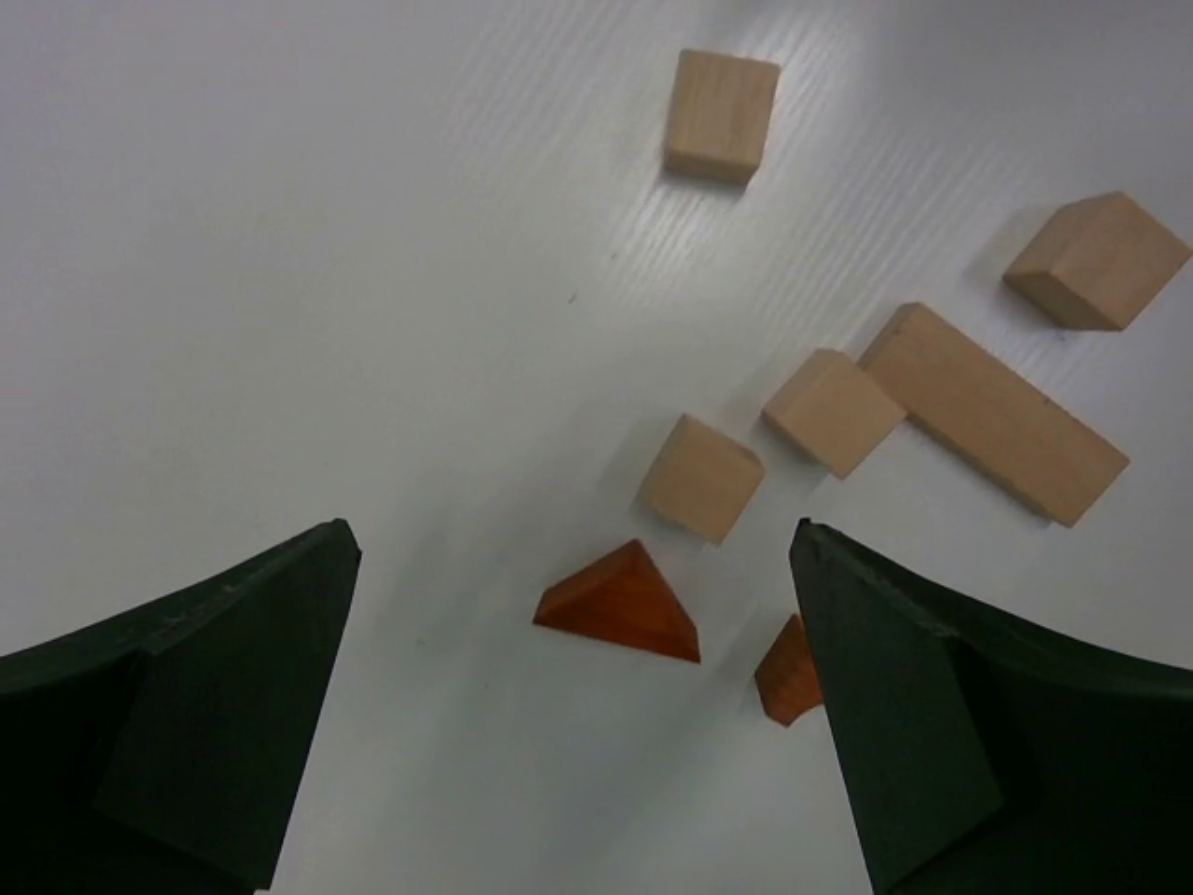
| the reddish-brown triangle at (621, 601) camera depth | 24.3 centimeters |
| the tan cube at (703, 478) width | 3.3 centimeters |
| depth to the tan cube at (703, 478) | 23.2 centimeters |
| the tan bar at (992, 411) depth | 23.6 centimeters |
